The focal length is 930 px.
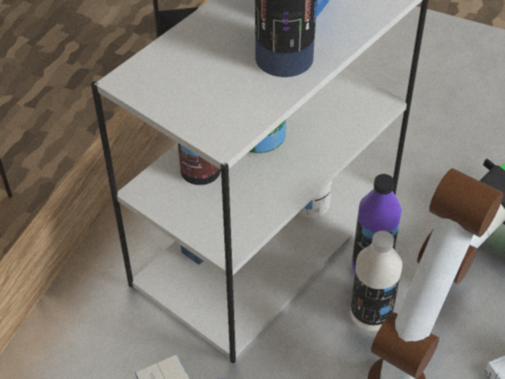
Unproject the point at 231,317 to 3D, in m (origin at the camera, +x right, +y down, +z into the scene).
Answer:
(-0.030, 0.181, 1.319)

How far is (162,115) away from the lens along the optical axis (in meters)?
1.14

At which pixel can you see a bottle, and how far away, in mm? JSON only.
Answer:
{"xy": [375, 283], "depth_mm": 1356}

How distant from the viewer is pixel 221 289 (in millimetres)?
1490

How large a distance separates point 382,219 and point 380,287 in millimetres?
106

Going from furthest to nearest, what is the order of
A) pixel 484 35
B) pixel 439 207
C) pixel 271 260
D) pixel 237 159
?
pixel 484 35 > pixel 271 260 > pixel 439 207 > pixel 237 159

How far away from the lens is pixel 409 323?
1245 mm

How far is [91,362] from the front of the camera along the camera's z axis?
1418mm

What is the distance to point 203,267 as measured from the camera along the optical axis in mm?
1519

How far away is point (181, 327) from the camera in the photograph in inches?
57.40

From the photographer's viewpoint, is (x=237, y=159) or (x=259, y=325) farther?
(x=259, y=325)

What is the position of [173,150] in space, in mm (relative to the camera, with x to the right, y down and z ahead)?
(-118, -59, 1396)

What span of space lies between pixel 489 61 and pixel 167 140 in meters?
0.67

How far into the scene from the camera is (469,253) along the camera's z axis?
142.9cm

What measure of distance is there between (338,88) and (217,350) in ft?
1.49

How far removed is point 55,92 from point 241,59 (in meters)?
1.90

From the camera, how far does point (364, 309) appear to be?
1416 mm

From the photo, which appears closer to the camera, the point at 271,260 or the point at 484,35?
the point at 271,260
